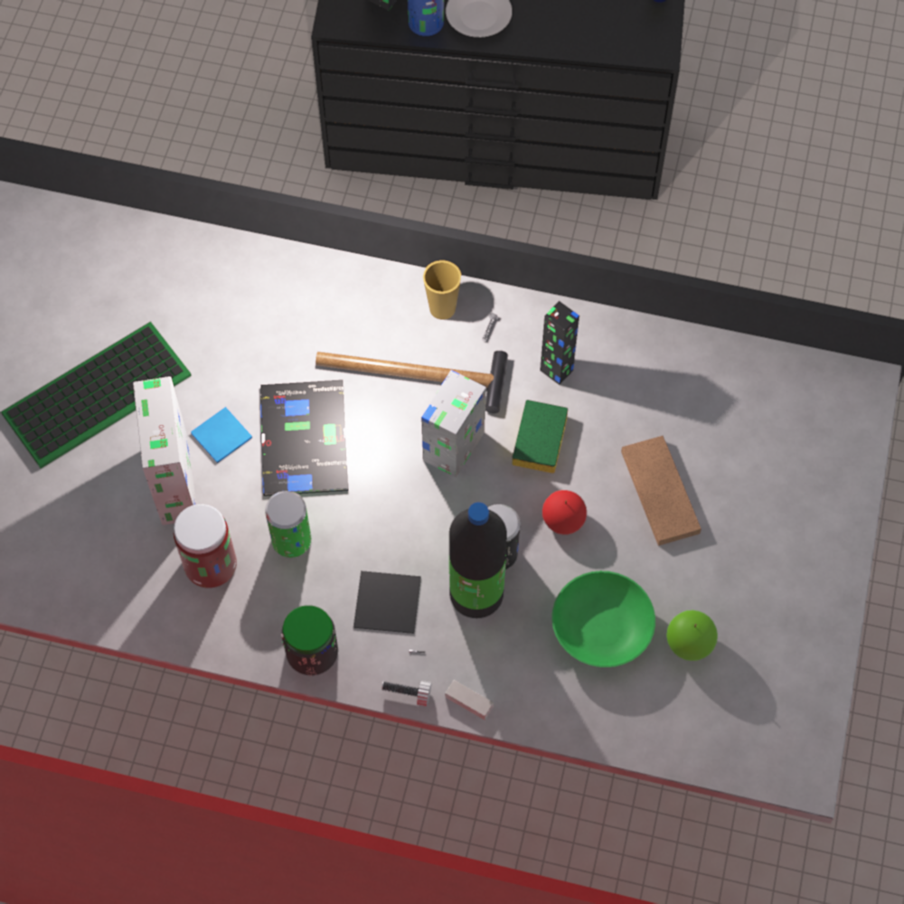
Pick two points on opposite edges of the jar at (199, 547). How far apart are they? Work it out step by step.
Real size ~ 8.4 cm
Endpoints: (179, 554), (230, 537)
Size in the image = sqrt((230 - 179)**2 + (554 - 537)**2) = 54 px
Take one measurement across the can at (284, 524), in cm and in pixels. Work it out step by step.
Real size ~ 6.4 cm
Endpoints: (269, 528), (309, 520)
Size in the image = sqrt((309 - 269)**2 + (528 - 520)**2) = 41 px
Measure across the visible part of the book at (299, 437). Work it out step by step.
Real size ~ 14.1 cm
Endpoints: (261, 439), (345, 435)
Size in the image = sqrt((345 - 261)**2 + (439 - 435)**2) = 84 px
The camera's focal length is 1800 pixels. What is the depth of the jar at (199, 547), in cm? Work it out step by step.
Depth = focal length * real size / size in the image = 1800 * 8.4 / 54 = 280.0 cm
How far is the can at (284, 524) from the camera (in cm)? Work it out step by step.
Depth = focal length * real size / size in the image = 1800 * 6.4 / 41 = 281.0 cm
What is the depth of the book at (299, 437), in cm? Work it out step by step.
Depth = focal length * real size / size in the image = 1800 * 14.1 / 84 = 302.1 cm
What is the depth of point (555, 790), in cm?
369.0
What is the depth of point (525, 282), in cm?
316.3
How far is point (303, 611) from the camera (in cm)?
279.0
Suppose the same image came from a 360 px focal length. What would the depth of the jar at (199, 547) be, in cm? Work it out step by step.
Depth = focal length * real size / size in the image = 360 * 8.4 / 54 = 56.0 cm
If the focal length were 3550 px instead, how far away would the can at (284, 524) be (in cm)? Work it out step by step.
Depth = focal length * real size / size in the image = 3550 * 6.4 / 41 = 554.1 cm
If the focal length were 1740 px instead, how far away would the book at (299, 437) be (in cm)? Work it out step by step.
Depth = focal length * real size / size in the image = 1740 * 14.1 / 84 = 292.1 cm
